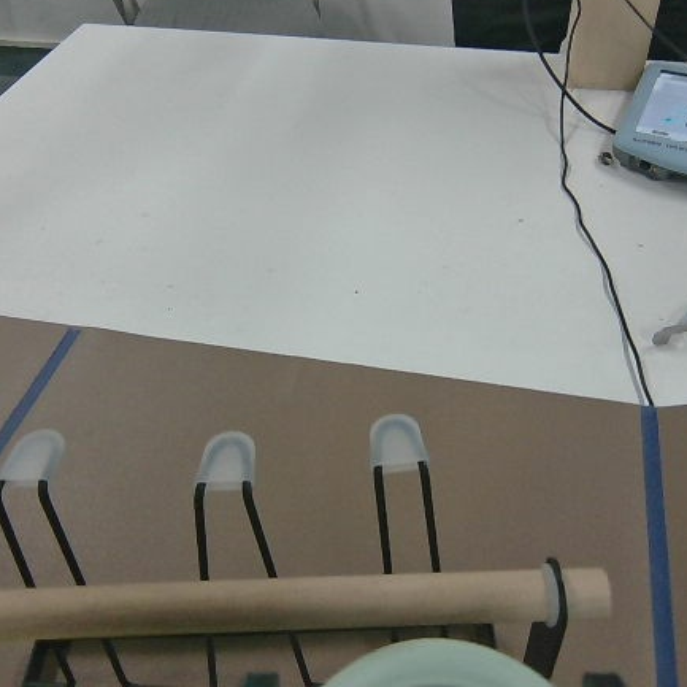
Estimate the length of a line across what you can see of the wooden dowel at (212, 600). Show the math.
True size ≈ 1.3 cm
Opposite edges: (212, 582), (213, 631)
Apparent size = √((213 - 212)² + (631 - 582)²) = 49 px
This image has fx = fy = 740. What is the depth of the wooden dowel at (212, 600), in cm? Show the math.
Distance = focal length · true size / apparent size = 740 · 1.3 / 49 = 19.6 cm
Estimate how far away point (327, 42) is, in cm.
109.5
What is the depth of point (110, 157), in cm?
88.6
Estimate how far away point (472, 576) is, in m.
0.216
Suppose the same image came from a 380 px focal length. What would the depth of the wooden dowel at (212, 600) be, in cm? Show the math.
Distance = focal length · true size / apparent size = 380 · 1.3 / 49 = 10.1 cm
